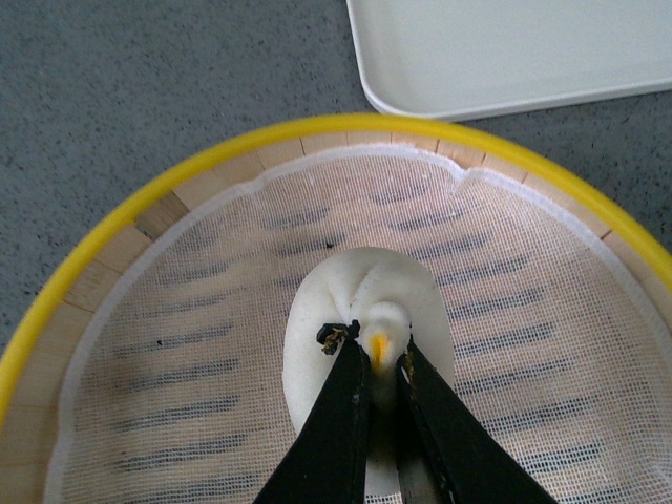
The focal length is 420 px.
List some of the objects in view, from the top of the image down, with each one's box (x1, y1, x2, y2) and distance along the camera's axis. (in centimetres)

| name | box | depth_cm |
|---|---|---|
| white plastic tray | [348, 0, 672, 120] | 24.6 |
| round bamboo steamer basket | [0, 114, 672, 502] | 13.3 |
| white steamer cloth | [45, 145, 672, 504] | 15.7 |

